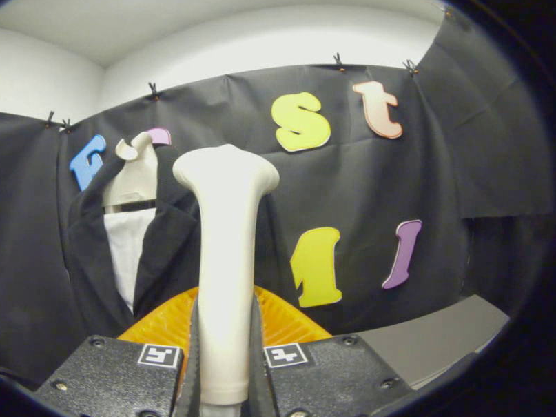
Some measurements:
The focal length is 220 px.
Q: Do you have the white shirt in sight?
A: Yes
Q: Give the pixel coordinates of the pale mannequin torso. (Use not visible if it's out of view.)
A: (134, 178)
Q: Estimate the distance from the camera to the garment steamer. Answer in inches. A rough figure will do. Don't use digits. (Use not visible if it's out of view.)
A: Five inches
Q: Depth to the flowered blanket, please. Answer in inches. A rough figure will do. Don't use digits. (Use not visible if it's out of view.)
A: not visible
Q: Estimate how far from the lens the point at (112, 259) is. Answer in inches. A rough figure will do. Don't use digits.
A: Eleven inches
